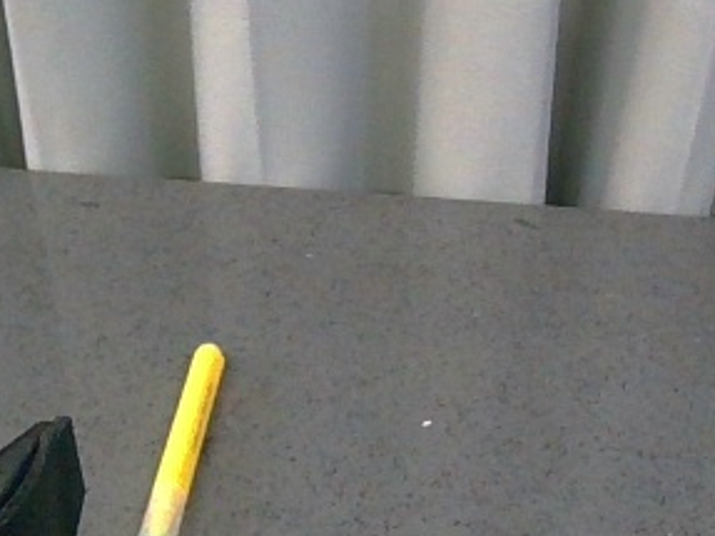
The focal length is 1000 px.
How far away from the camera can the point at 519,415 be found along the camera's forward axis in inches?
19.29

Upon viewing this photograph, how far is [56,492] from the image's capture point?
0.10 metres

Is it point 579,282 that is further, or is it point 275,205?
point 275,205

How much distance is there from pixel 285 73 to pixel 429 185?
0.13m

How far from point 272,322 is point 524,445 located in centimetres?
15.8

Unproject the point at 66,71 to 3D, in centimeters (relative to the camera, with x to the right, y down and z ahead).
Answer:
(-19.1, -12.9, 65.5)

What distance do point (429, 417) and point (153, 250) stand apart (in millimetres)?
219

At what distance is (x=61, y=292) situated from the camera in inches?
22.40

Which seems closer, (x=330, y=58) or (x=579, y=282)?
(x=579, y=282)

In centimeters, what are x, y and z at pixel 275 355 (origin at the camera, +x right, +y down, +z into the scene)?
(-4.3, 4.6, 52.6)

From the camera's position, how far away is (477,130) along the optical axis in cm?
65.0

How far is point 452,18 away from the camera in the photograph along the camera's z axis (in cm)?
61.4

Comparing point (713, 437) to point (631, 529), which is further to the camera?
point (713, 437)

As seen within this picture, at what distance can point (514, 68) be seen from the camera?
2.033 feet

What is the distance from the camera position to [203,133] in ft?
2.25

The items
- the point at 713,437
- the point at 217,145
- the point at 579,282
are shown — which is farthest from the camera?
the point at 217,145

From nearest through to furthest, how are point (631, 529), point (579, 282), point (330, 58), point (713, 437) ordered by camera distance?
point (631, 529) < point (713, 437) < point (579, 282) < point (330, 58)

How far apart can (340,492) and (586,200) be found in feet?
1.09

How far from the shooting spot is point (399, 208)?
66.8cm

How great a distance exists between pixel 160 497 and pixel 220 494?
0.088 ft

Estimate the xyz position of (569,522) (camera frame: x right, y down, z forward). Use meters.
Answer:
(0.092, 0.110, 0.430)

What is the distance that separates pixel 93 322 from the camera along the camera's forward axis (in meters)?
0.55

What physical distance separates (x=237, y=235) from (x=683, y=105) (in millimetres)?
292
